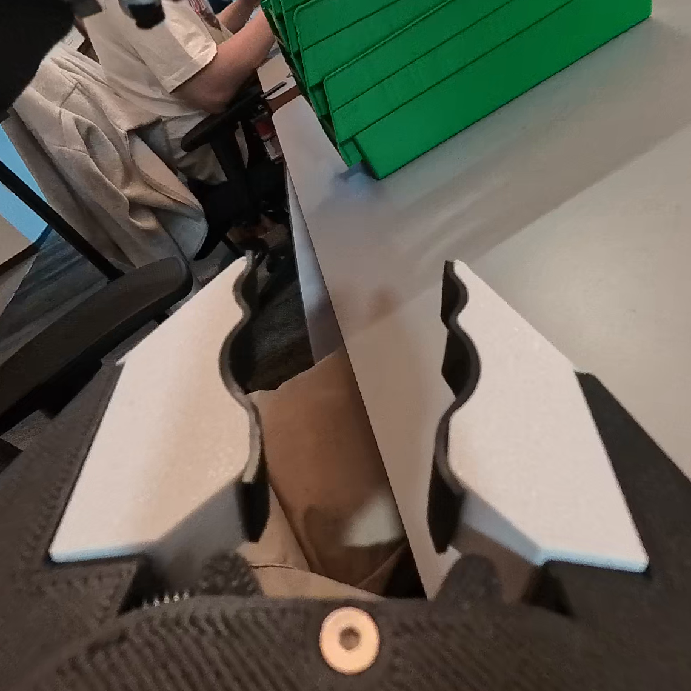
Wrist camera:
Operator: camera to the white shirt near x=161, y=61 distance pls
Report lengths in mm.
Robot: It's roughly 873 millimeters from the lens.
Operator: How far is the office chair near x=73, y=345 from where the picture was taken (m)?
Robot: I'd estimate 0.436 meters.
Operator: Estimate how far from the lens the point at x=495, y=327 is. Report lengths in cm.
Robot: Depth: 10.2 centimeters.
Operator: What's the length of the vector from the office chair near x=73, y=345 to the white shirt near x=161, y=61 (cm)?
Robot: Close to 69.6 centimeters.
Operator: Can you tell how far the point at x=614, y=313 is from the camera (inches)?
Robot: Roughly 9.2 inches.
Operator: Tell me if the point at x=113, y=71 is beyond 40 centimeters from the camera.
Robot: Yes
